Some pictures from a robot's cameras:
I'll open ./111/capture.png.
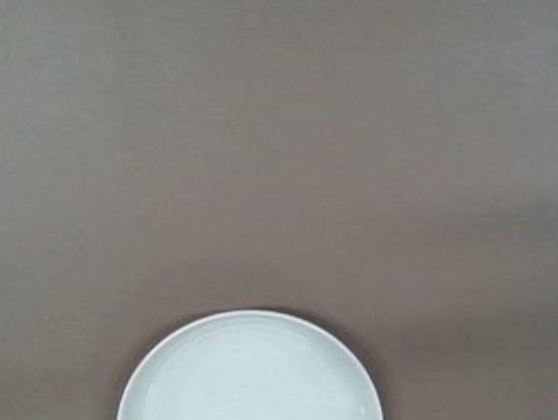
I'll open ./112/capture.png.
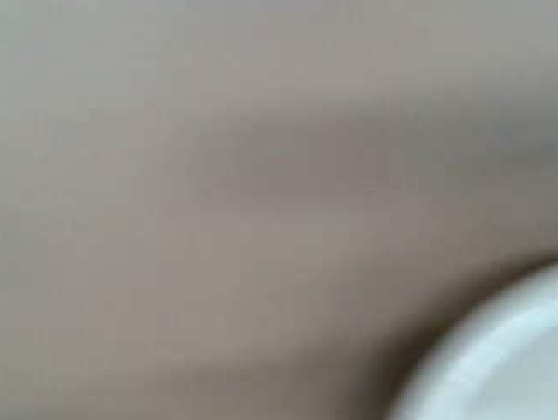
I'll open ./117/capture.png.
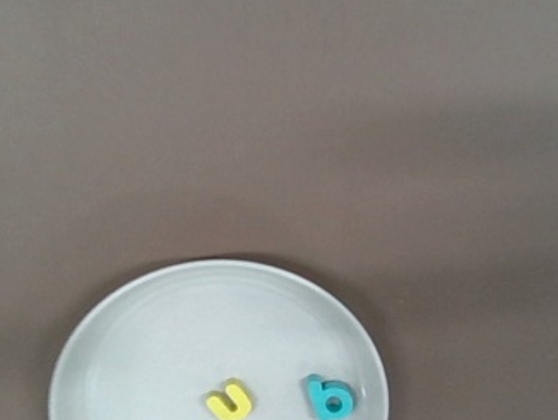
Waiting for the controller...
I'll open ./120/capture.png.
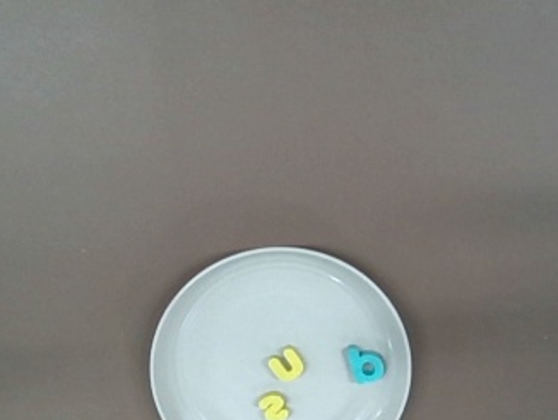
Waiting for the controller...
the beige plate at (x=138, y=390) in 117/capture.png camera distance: 39.4 cm.
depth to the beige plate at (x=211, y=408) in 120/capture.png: 51.8 cm.
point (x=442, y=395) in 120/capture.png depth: 51.8 cm.
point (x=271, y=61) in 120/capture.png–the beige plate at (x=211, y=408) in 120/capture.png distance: 26.9 cm.
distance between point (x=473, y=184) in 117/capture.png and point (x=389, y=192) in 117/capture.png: 4.9 cm.
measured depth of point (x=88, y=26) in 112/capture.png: 21.8 cm.
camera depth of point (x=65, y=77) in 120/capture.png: 48.3 cm.
